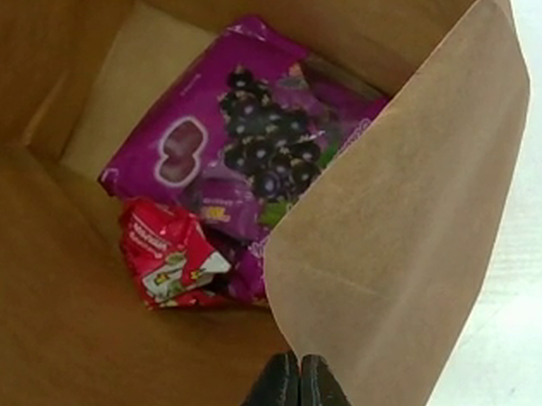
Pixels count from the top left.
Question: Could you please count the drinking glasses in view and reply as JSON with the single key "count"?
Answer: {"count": 0}

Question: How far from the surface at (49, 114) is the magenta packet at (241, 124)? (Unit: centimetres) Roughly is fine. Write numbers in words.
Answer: twelve centimetres

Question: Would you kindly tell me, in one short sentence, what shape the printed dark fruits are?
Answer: The printed dark fruits are round.

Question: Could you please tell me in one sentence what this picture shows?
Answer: The picture looks down into an open brown paper bag holding purple packaging and a smaller, crinkled red wrapper, with the dark tips of a gripper at the bottom edge.

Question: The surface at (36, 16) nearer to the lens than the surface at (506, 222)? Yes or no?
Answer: yes

